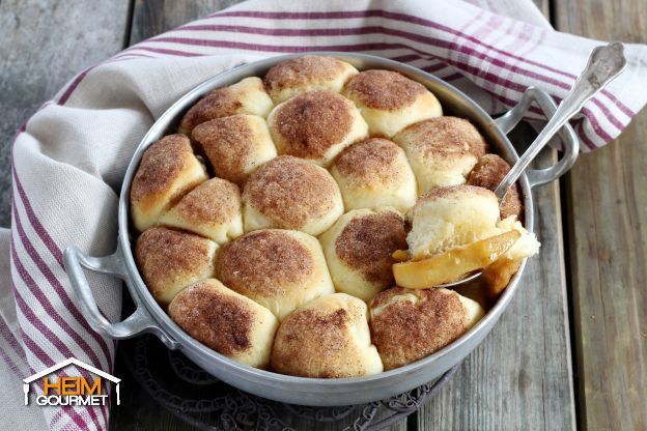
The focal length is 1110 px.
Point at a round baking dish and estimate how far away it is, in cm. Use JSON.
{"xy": [292, 383], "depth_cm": 64.5}
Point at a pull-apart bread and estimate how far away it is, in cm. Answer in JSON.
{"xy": [325, 220], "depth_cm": 70.2}
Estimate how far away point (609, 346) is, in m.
0.783
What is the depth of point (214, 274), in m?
0.696
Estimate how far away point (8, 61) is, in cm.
93.4
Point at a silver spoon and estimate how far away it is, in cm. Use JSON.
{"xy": [564, 112], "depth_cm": 73.4}
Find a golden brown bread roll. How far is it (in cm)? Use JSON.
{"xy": [275, 268], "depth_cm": 67.5}
